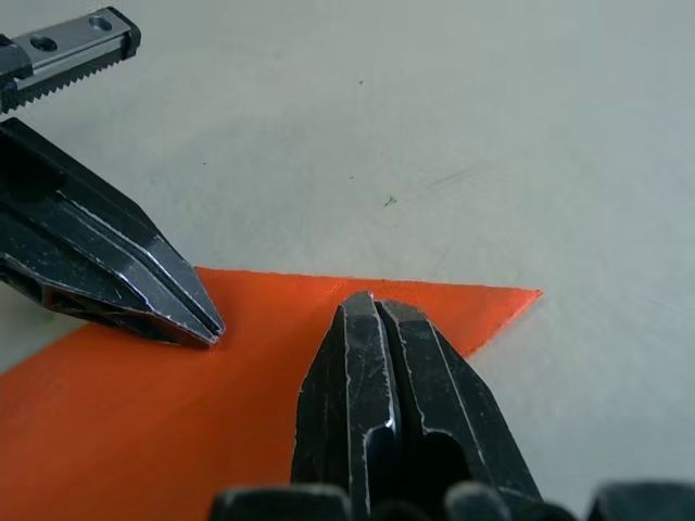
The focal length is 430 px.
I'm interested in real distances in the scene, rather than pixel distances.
Find the distance between the spot at (684, 395) and the spot at (606, 378).
Answer: 1.7cm
Guess how far the spot at (684, 395) is from the lens.
A. 15.1cm
B. 9.7cm
Answer: B
What depth would a depth sensor at the camera report for the spot at (114, 326)?
A. 11.2cm
B. 17.5cm
Answer: A
Depth of the spot at (474, 110) from the viewer?
A. 6.9cm
B. 4.4cm
C. 10.8cm
D. 16.9cm
Answer: D
Work out how far the spot at (114, 326) is from the spot at (275, 225).
A. 5.6cm
B. 8.7cm
Answer: A
Hey, which is nearer the camera, the spot at (32, 283) or the spot at (275, 225)?
A. the spot at (275, 225)
B. the spot at (32, 283)
Answer: B
How much distance separates the camera from the spot at (525, 332)?
A. 10.8cm
B. 7.2cm
Answer: A
